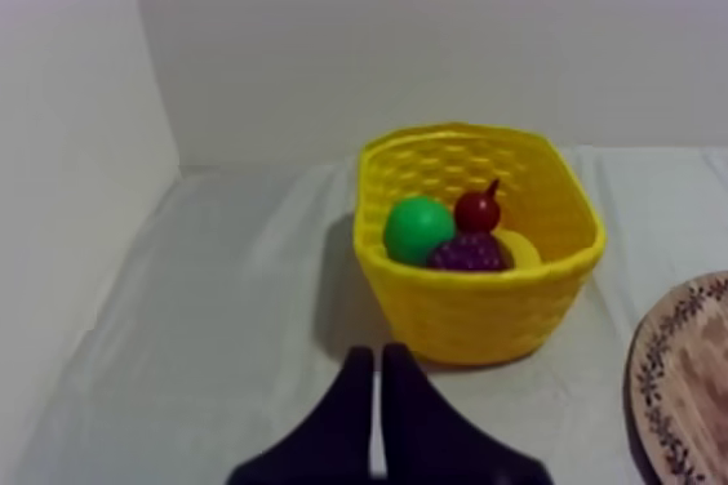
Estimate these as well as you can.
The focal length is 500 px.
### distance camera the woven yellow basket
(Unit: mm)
335 mm

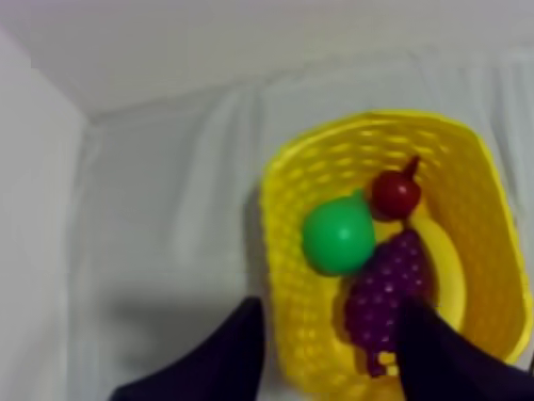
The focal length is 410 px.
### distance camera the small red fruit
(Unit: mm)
392 mm

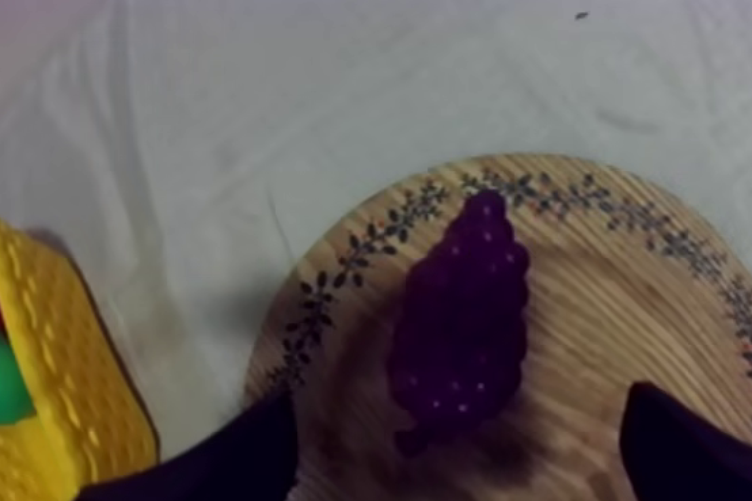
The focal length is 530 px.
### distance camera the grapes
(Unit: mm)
290 mm

